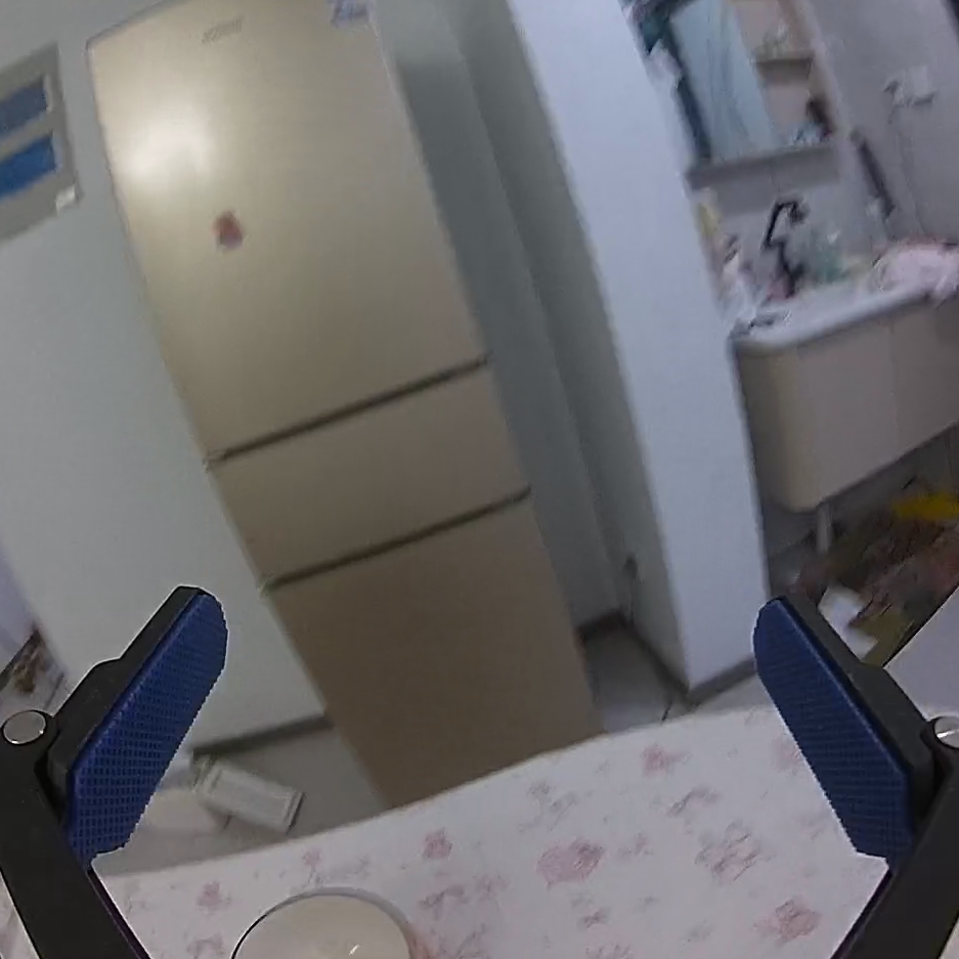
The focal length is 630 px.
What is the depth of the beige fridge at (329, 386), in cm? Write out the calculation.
Real span ≈ 51.5 cm
Edges: (195, 431), (480, 336)
Span in pixels = √((480 - 195)² + (431 - 336)²) = 300 px
Depth = focal length · real span / span in pixels = 630 · 51.5 / 300 = 108.2 cm
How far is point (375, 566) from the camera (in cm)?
107.4
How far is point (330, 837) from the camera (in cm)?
43.1
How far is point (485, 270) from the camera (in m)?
1.56
